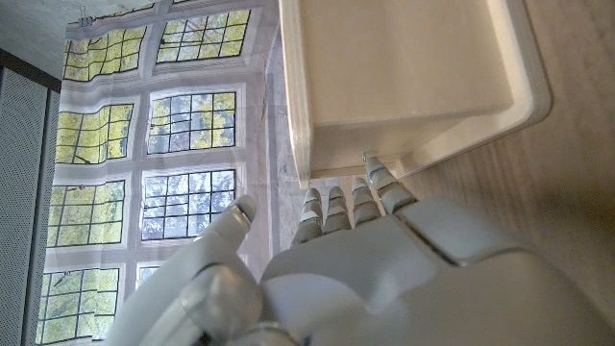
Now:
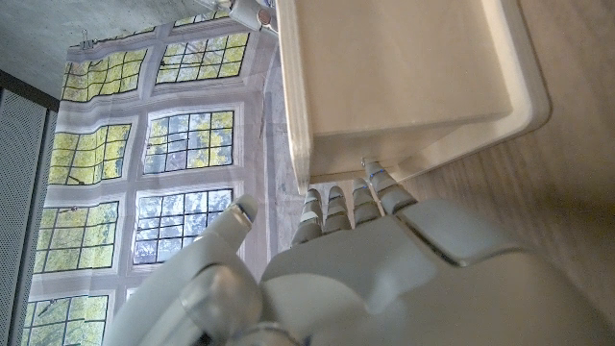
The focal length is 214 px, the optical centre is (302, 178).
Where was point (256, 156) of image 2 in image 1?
[257, 137]
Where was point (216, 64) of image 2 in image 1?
[217, 43]
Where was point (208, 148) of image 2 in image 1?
[210, 129]
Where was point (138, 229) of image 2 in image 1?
[145, 207]
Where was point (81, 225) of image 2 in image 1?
[89, 203]
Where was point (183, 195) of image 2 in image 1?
[187, 175]
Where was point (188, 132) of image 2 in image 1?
[191, 113]
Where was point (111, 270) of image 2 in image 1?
[121, 245]
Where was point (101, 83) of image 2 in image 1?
[101, 61]
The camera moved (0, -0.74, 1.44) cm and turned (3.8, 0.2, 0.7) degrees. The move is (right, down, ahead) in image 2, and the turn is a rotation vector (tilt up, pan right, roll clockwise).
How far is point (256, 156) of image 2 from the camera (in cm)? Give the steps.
Match in image 1: (257, 137)
Lens distortion: small
Without the rotation = (257, 137) rotated by (-3.8, -0.2, -0.7) degrees = (256, 152)
Parallax in y = 152 − 156 = -4 px, too small to triangulate
Estimated depth ≈ 62.7 cm
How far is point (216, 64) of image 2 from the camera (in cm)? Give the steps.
Match in image 1: (217, 43)
Lens distortion: small, but non-square pixels can throw off triangulation
Estimated depth ≈ 71.8 cm
